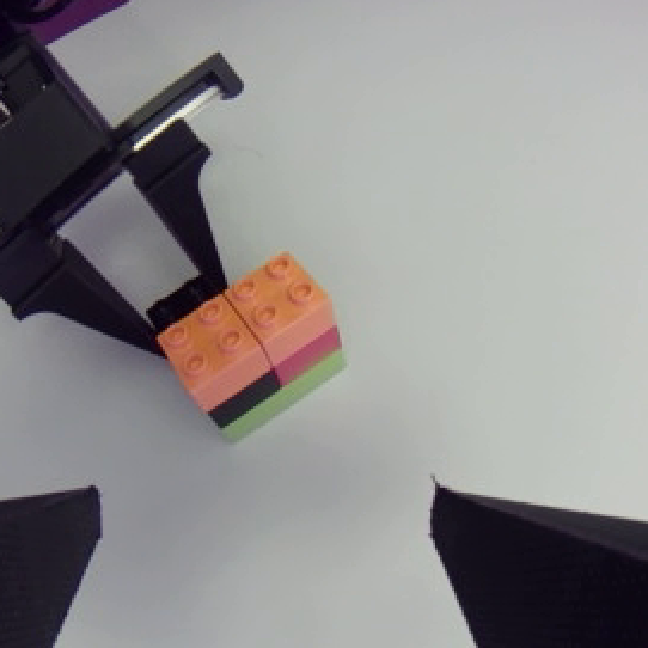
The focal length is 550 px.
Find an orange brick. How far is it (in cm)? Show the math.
Position in the image: (211, 350)
Opposite edges: (189, 316), (239, 390)
Apparent span = sqrt((239 - 189)^2 + (390 - 316)^2) = 89 px
True span: about 3.5 cm
Depth = focal length * true span / apparent span = 550 * 3.5 / 89 = 21.6 cm
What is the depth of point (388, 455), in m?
0.227
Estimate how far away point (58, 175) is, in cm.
14.4
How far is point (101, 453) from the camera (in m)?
0.258
